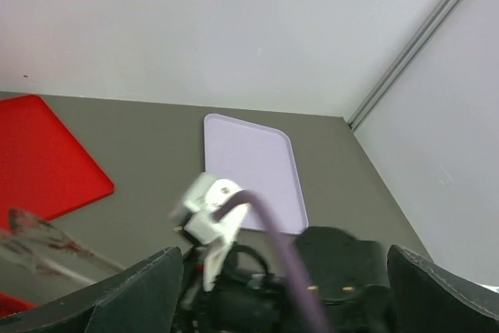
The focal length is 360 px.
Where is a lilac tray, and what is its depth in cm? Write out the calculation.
Pixel: (245, 153)
Endpoints: (204, 119), (303, 198)
Span in the image = sqrt((303 - 204)^2 + (198 - 119)^2) = 127 px
Real span ≈ 29.1 cm
Depth = focal length * real span / span in the image = 360 * 29.1 / 127 = 82.5 cm
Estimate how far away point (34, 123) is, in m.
0.620
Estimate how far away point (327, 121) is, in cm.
105.4
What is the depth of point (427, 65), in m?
0.924
